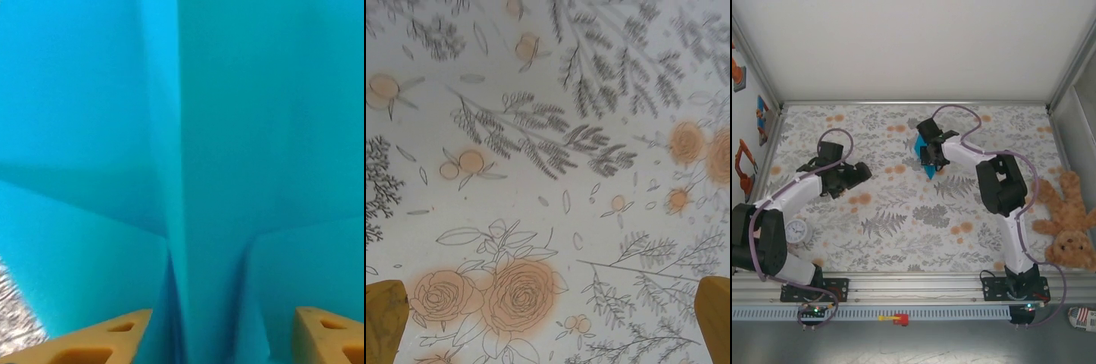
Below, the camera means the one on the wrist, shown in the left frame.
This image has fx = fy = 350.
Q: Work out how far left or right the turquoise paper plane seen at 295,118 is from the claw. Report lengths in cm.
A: 1.9 cm right or so.
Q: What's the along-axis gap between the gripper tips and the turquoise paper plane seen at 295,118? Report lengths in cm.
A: Estimated 3.0 cm.
